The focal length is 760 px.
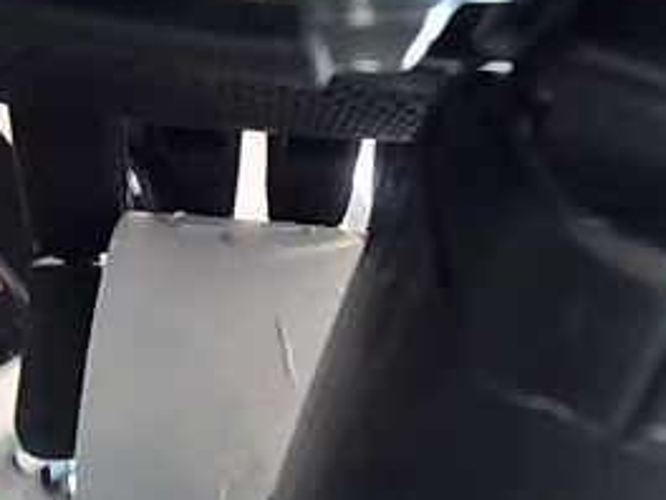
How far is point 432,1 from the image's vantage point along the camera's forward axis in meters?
0.053

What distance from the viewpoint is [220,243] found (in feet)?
0.373

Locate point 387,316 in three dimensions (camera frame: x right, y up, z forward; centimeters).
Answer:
(0.4, -0.5, 5.7)

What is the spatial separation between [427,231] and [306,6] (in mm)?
17

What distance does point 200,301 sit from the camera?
0.106 meters

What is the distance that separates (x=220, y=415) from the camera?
0.324 ft

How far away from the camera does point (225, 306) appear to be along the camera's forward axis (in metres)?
0.106

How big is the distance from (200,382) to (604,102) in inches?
2.57

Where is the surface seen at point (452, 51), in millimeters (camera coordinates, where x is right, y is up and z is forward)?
(9, 15, 60)

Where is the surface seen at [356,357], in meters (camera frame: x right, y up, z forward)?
(0.002, -0.009, 0.060)

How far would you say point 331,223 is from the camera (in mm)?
130

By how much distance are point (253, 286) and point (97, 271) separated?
4.1 cm

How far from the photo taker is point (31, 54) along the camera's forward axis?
0.063m

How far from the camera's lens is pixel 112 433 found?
0.099 metres

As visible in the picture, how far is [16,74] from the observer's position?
0.230 ft

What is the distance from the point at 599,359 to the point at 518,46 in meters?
0.023
